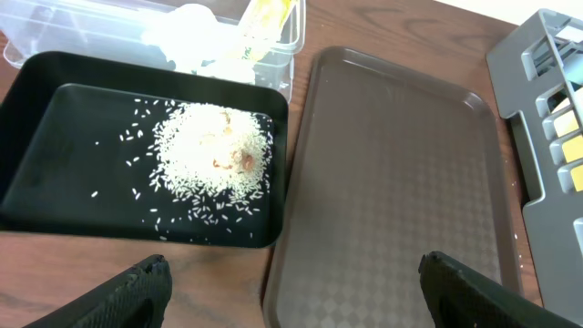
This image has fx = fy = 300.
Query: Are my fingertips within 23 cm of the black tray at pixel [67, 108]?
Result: No.
